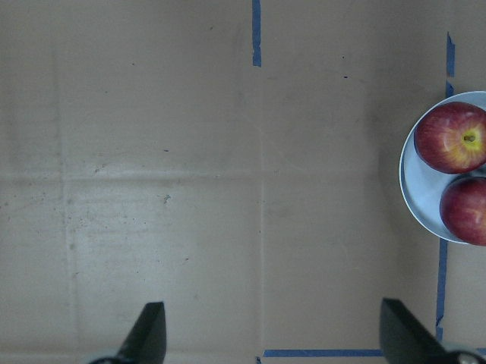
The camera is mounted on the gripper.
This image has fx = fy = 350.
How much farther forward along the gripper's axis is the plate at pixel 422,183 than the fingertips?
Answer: 27.2 cm
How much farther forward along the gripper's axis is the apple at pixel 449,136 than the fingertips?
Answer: 21.2 cm
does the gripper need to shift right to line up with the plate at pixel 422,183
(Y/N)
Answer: Y
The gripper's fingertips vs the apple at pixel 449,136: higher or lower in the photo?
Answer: lower
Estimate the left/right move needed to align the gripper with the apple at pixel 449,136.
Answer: 19.6 cm to the right
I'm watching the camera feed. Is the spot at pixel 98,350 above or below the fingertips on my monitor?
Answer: below
